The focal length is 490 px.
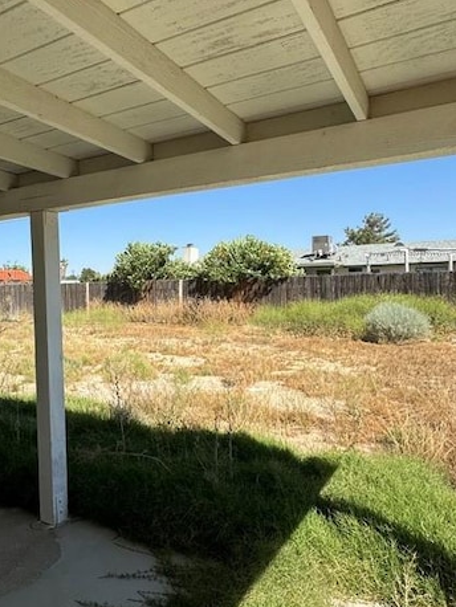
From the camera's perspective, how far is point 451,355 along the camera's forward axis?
606cm

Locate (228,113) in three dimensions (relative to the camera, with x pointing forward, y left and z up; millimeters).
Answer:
(1670, 7, 656)

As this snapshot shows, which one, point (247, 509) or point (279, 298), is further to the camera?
point (279, 298)

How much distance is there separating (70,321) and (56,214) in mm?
8714

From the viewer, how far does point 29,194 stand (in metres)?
2.31

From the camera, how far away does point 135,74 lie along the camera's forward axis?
118cm

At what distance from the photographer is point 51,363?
7.96 feet

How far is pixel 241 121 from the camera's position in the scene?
69.5 inches

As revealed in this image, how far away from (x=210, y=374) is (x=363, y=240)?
29.3m

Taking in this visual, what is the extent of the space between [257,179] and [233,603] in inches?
62.5

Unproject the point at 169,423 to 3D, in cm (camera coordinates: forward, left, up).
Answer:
(381, 48, -94)

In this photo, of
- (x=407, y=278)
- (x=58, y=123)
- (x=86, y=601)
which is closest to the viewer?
(x=58, y=123)

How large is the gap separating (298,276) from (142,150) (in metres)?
9.42

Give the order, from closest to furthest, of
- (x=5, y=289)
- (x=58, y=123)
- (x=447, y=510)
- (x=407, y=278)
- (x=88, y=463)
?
(x=58, y=123)
(x=447, y=510)
(x=88, y=463)
(x=407, y=278)
(x=5, y=289)

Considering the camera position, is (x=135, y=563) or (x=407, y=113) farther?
(x=135, y=563)

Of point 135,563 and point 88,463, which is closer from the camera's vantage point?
point 135,563

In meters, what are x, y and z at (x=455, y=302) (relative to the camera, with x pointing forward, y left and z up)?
(8.55, -3.71, 0.02)

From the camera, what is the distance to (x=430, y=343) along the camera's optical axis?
7071 mm

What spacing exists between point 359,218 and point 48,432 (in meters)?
33.9

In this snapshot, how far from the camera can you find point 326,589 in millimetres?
2035

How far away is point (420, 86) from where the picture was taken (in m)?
1.55

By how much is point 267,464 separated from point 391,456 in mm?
822

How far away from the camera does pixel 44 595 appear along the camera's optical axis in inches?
76.1
